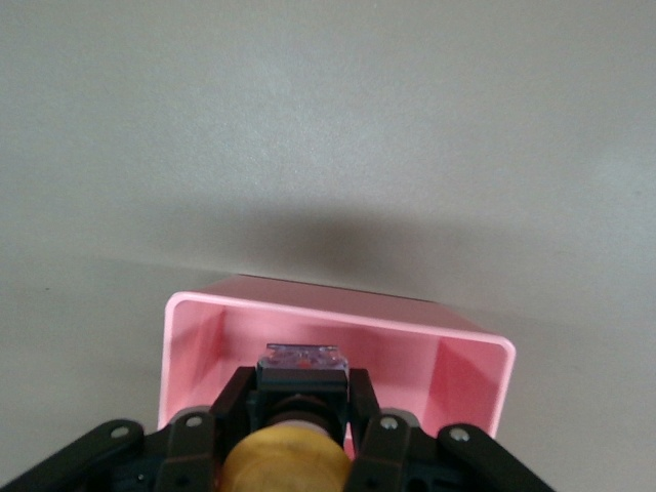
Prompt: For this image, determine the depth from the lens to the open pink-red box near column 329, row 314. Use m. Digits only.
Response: 0.165

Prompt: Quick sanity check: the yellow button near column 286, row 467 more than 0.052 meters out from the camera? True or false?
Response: True.

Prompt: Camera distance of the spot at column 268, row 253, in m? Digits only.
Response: 0.227

